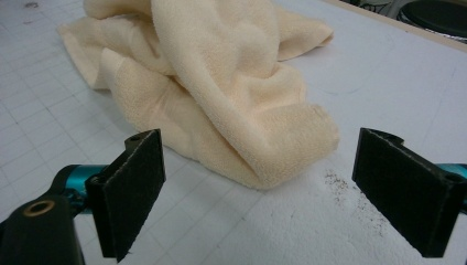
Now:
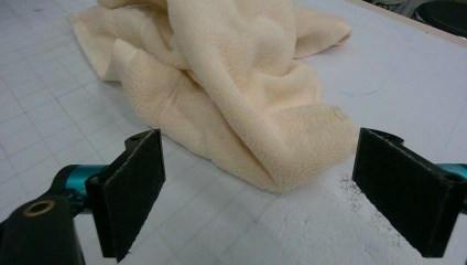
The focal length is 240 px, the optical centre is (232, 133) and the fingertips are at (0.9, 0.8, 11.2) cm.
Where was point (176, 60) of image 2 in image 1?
[163, 66]
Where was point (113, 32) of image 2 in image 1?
[103, 42]
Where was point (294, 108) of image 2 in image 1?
[278, 108]
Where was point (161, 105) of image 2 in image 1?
[149, 110]
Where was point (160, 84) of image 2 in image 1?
[148, 90]
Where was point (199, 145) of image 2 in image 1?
[188, 148]
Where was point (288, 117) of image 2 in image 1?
[271, 117]
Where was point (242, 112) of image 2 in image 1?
[226, 113]
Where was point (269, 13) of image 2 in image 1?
[251, 19]
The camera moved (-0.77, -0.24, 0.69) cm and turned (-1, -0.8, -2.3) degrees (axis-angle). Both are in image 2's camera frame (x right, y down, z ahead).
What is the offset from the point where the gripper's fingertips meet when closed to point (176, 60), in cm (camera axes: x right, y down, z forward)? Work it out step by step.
In image 1: (163, 66)
Lens distortion: small
Corrected for the turn = (163, 66) rotated by (1, 0.8, 2.3) degrees = (169, 59)
Disparity in x = 169 - 176 = -7 px, too small to triangulate
Depth: about 19.6 cm
Right of the camera = (x - centre x) * depth / focal length = (176 - 232) * 19.6 / 240 = -4.6 cm
Down from the camera = (y - centre y) * depth / focal length = (60 - 133) * 19.6 / 240 = -6.0 cm
From the fingertips = (right, down, depth) - fingertips = (-4.6, -6.0, 19.6) - (0.9, 0.8, 11.2) = (-5.5, -6.8, 8.4) cm
Between the fingers? no
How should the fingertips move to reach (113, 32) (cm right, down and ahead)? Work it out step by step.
In image 1: (103, 42)
Lens distortion: small
Corrected for the turn = (103, 42) rotated by (1, 0.8, 2.3) degrees = (110, 33)
Disparity in x = 110 - 113 = -3 px, too small to triangulate
Depth: about 24.9 cm
Right of the camera = (x - centre x) * depth / focal length = (113 - 232) * 24.9 / 240 = -12.3 cm
Down from the camera = (y - centre y) * depth / focal length = (32 - 133) * 24.9 / 240 = -10.5 cm
From the fingertips = (right, down, depth) - fingertips = (-12.3, -10.5, 24.9) - (0.9, 0.8, 11.2) = (-13.2, -11.3, 13.7) cm
Between the fingers? no
